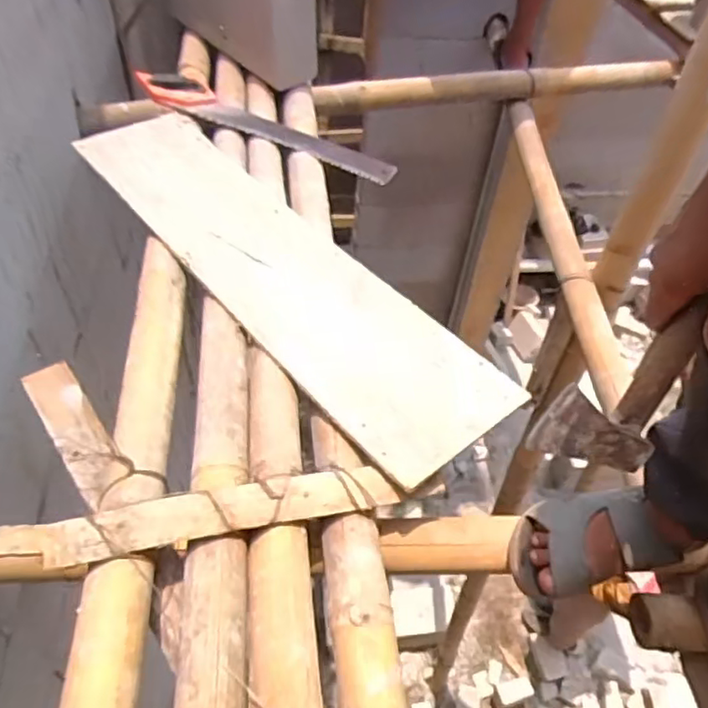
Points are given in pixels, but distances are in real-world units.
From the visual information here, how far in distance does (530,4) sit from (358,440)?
4.589 feet

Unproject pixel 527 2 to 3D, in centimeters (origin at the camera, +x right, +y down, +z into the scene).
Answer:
(44.1, -89.2, 157.2)

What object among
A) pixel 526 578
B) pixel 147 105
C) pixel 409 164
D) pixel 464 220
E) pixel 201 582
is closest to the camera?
pixel 201 582

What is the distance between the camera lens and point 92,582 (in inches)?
22.06

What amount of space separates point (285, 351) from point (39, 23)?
0.803 metres

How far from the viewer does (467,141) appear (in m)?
2.065

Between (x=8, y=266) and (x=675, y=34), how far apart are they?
1.669 metres

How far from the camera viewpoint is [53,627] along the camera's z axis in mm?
1035

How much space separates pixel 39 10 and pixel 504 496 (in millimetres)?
1559

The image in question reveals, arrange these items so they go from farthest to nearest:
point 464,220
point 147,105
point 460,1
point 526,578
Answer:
point 464,220, point 460,1, point 147,105, point 526,578

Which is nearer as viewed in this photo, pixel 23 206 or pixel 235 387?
pixel 235 387

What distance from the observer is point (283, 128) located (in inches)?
47.36

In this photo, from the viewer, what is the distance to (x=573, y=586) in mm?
678

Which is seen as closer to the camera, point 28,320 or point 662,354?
point 662,354

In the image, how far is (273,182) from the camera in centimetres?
105.9

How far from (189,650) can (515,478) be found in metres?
1.257

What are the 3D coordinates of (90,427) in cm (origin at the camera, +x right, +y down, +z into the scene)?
(-31.0, 8.6, 72.9)

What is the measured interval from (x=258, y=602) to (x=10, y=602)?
0.461 m

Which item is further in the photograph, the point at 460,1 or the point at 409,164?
the point at 409,164

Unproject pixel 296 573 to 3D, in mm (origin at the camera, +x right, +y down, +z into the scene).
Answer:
(-56, 216, 609)

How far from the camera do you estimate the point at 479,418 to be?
2.356 feet

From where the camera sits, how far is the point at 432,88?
59.34 inches

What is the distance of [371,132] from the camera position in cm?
191.4
